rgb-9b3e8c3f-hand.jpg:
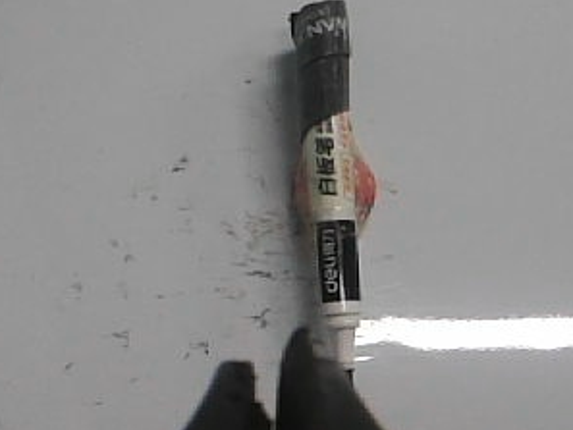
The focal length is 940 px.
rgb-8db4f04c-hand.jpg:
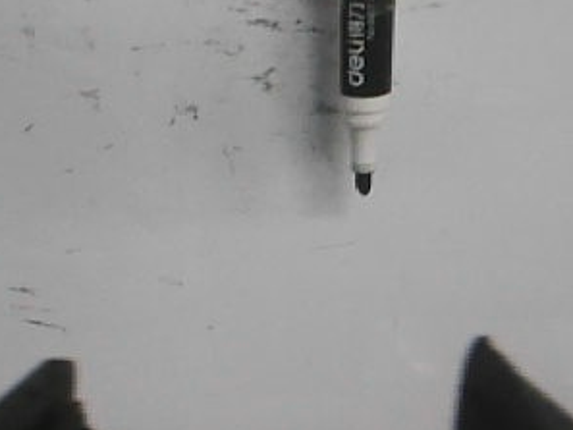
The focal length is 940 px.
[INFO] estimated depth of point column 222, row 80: 271 millimeters
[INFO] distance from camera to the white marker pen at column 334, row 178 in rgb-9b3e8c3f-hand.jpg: 325 millimeters
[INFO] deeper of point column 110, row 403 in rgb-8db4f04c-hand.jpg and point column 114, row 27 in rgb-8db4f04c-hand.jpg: point column 110, row 403 in rgb-8db4f04c-hand.jpg
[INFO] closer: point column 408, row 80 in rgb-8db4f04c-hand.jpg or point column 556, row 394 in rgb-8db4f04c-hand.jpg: point column 408, row 80 in rgb-8db4f04c-hand.jpg
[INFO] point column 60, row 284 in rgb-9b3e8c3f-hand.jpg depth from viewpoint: 343 millimeters
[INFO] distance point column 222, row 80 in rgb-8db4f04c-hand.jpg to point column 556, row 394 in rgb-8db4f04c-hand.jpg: 154 millimeters
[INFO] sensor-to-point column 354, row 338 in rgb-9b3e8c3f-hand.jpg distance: 340 millimeters
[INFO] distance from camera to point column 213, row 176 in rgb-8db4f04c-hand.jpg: 283 millimeters
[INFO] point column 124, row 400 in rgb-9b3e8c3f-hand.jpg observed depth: 336 millimeters
